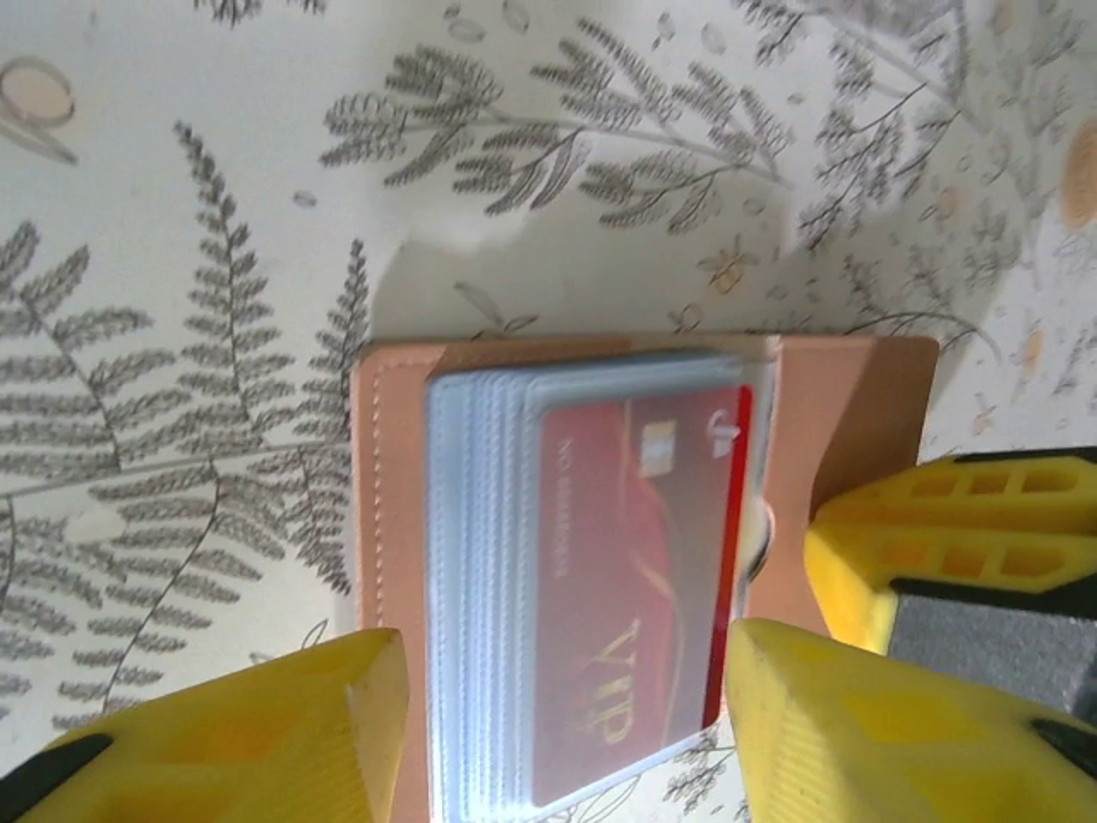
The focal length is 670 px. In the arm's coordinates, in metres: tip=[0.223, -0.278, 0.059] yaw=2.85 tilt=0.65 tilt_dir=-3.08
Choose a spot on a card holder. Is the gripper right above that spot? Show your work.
Card holder: pixel (386, 513)
Going straight down, the gripper lands at: (460, 571)
Error right in the picture ≈ -0.010 m
Error up in the picture ≈ 0.012 m
Picture right, in the arm's axes = (cos(yaw), sin(yaw)) = (cos(2.85), sin(2.85)) = (-0.958, 0.287)
Picture up, in the arm's axes = (-sin(yaw), cos(yaw)) = (-0.287, -0.958)
Move = error right * picture right + error up * picture up = -0.010 * (-0.958, 0.287) + 0.012 * (-0.287, -0.958) = (0.006, -0.014) m
Goal = tip + move = (0.223, -0.278) + (0.006, -0.014) = (0.229, -0.292) m
Distance to move = sqrt(0.006^2 + (-0.014)^2) = 0.015 m
Lined up (within 0.02 m)? 0.015 < 0.02, so yes
